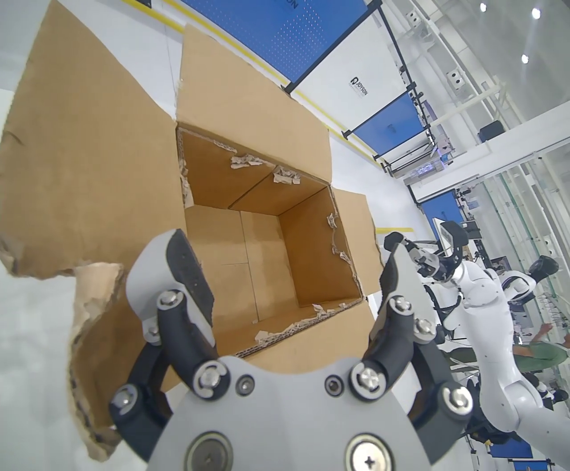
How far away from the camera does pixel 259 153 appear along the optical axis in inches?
11.21

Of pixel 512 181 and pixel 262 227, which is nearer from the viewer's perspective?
pixel 262 227

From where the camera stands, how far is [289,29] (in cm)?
175.3

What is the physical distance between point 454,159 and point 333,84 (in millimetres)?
4300

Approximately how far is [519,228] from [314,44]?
6.867 meters

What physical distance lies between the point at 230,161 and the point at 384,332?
26.8 cm

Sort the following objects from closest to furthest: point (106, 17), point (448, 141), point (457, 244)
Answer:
point (457, 244)
point (106, 17)
point (448, 141)

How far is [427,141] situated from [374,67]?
2.675m

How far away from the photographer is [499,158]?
4.319m

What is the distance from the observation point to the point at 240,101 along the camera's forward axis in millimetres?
266

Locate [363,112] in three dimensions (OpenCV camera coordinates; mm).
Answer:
(1077, -1806, 3047)

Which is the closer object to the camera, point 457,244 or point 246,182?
point 246,182

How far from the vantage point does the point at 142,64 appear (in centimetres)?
113.5

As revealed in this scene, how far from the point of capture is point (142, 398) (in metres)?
0.066

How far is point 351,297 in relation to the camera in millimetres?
386

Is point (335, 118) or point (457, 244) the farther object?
point (335, 118)

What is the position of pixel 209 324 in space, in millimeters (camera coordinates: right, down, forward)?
(-34, 38, 89)

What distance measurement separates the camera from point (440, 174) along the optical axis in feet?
17.098

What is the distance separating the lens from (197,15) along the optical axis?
1521 millimetres

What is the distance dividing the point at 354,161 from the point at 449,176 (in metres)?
3.308

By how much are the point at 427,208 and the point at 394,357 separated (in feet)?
21.975

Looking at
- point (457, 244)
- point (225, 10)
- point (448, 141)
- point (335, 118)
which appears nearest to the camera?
point (457, 244)

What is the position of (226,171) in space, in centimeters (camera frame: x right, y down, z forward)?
(-8.7, -9.1, 29.6)
